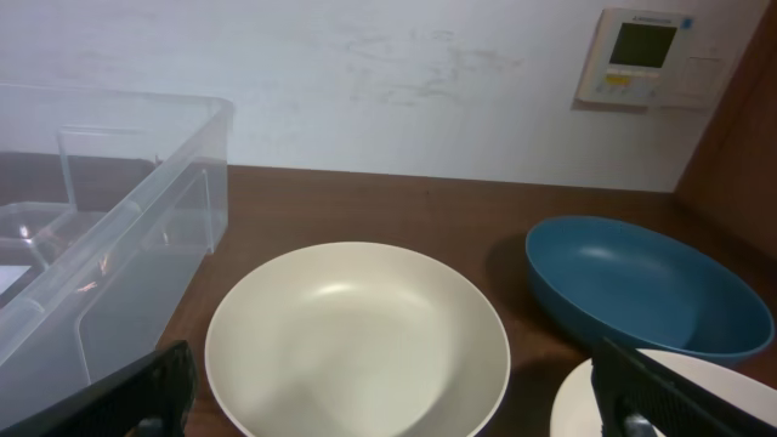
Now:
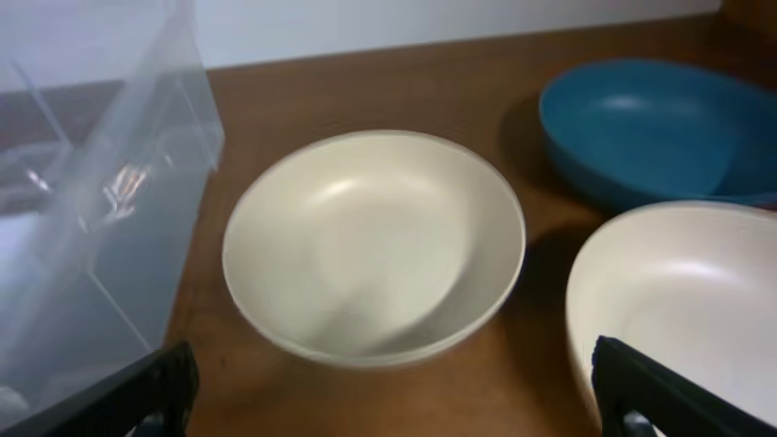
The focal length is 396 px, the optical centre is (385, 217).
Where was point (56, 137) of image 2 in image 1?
[66, 200]
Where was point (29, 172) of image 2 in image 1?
[21, 228]
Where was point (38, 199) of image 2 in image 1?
[25, 253]
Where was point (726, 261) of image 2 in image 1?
hidden
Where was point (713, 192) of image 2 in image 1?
[684, 346]
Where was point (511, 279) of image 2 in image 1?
[495, 401]
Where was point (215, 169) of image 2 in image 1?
[211, 253]
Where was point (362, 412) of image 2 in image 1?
out of view
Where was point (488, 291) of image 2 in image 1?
[470, 414]
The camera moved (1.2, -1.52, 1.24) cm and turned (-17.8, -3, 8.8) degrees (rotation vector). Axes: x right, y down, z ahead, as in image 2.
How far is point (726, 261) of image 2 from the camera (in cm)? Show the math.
In image 1: hidden, so can't triangulate
Depth by eye: about 26.4 cm
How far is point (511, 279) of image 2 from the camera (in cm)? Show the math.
In image 1: (495, 401)
Lens distortion: small
Without the rotation = (495, 401) rotated by (17.8, 3, -8.8) degrees = (524, 250)
Shift in y = 250 - 279 = -29 px
Pixels from centre = 250 - 217 = 33 px
Depth = (focal length * move down - pixels from centre * move ahead) / shift = (396 * (-1.52) - 33 * 1.24) / (-29) = (-601.92 - 40.92) / (-29) = -642.84 / (-29) = 22.2 cm
